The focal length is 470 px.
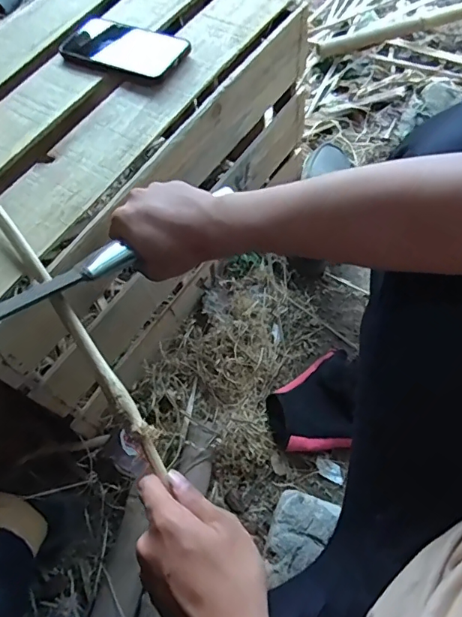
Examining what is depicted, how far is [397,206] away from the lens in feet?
1.060

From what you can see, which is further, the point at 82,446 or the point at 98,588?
the point at 82,446

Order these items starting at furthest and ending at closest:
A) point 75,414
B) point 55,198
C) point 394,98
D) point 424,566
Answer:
point 394,98, point 75,414, point 55,198, point 424,566

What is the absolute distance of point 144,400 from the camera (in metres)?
0.710

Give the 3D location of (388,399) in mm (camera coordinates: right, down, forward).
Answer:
(142, 82, 423)

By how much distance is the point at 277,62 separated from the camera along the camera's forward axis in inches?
24.18

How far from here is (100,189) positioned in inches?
19.36

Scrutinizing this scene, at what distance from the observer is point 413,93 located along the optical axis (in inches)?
39.43

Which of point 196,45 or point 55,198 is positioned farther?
point 196,45

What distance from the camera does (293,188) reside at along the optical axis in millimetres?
369

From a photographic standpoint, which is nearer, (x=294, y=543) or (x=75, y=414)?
(x=294, y=543)

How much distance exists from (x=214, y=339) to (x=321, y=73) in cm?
71.8

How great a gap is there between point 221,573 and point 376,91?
100.7cm

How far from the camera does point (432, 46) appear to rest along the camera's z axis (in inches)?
42.39

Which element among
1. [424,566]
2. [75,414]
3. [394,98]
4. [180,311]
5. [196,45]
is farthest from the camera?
[394,98]

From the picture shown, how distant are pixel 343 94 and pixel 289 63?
0.438 meters

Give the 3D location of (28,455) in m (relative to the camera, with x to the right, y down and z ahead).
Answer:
(-0.299, 0.217, 0.689)

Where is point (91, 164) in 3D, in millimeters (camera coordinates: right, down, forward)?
(-152, -156, 509)

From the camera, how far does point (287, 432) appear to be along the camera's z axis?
2.155ft

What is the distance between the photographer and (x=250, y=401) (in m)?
0.692

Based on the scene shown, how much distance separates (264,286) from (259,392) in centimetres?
18.3

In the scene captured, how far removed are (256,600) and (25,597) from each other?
46.8cm

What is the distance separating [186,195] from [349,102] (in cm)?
72.7
